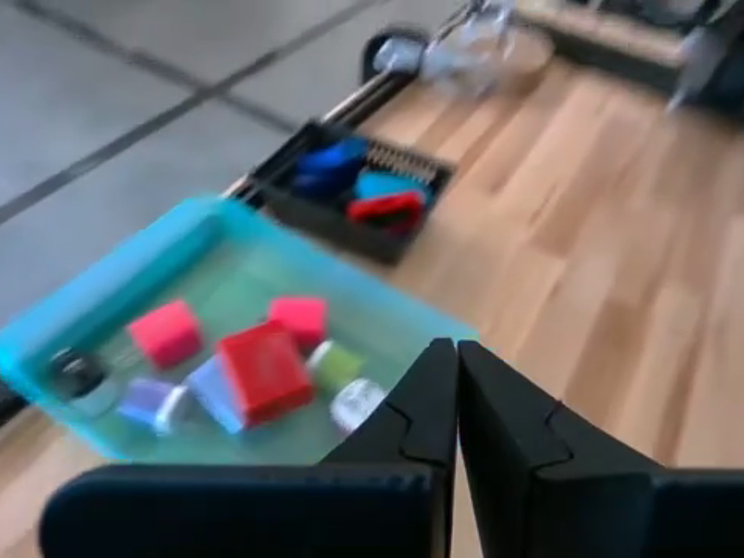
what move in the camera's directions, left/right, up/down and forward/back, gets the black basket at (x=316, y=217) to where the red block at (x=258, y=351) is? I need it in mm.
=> 23 millimeters left, 101 millimeters down, 92 millimeters back
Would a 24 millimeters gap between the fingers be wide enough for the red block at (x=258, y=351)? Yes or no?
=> no
